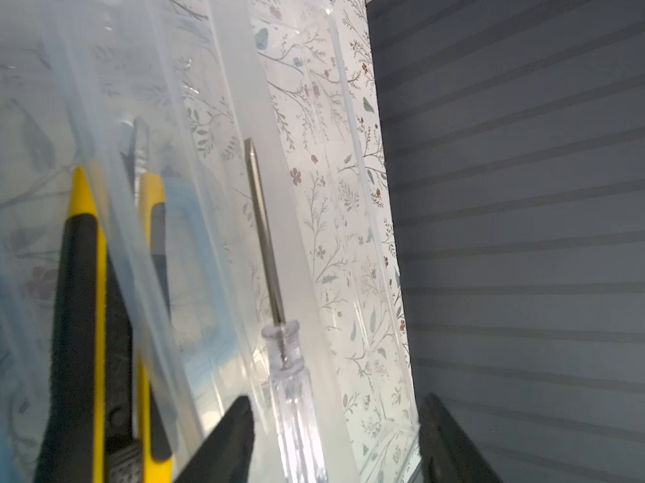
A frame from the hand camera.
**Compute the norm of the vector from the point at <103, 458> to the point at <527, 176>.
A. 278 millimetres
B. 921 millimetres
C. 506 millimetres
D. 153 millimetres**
C

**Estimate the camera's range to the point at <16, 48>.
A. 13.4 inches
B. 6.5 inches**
B

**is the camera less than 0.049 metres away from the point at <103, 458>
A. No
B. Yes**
A

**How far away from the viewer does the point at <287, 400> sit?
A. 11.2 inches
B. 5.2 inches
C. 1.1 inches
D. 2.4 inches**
B

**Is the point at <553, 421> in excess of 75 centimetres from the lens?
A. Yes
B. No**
B

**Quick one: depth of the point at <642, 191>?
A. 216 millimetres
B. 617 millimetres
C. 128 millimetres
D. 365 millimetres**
D

